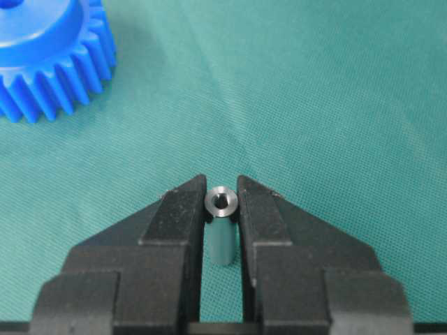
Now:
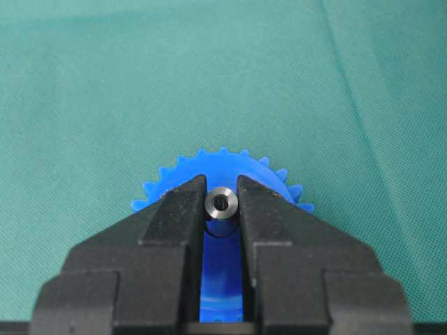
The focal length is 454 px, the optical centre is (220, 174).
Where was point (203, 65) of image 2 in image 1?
out of view
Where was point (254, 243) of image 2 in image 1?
on the gripper
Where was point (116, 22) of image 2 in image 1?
out of view
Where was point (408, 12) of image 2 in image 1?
out of view
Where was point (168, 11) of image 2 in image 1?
out of view
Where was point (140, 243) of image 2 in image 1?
on the gripper
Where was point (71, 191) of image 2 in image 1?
out of view
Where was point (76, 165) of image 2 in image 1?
out of view
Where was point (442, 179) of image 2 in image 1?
out of view
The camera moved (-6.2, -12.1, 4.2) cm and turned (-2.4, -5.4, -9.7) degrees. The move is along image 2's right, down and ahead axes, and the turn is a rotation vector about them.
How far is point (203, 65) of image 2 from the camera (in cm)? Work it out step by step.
Match in image 1: out of view, so can't triangulate
Estimated depth ≈ 26.0 cm
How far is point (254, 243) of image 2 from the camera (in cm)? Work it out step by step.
Match in image 1: it moves with the camera, so can't triangulate
Estimated depth ≈ 10.2 cm
